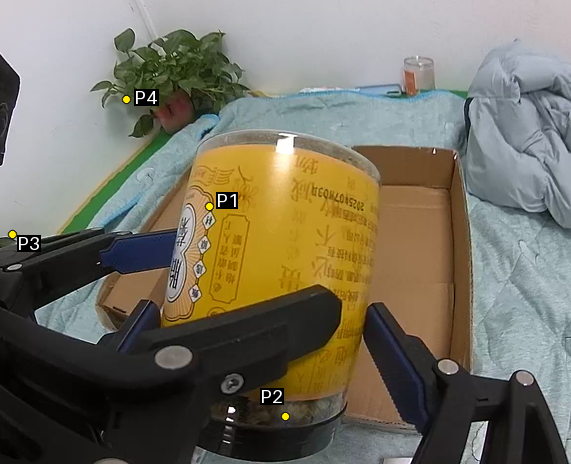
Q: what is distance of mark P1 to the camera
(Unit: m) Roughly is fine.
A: around 0.10 m
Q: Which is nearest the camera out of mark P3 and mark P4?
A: mark P3
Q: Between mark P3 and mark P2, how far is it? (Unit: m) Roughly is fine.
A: around 0.89 m
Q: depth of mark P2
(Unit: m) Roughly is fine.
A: around 0.09 m
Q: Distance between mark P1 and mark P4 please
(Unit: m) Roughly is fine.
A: around 1.03 m
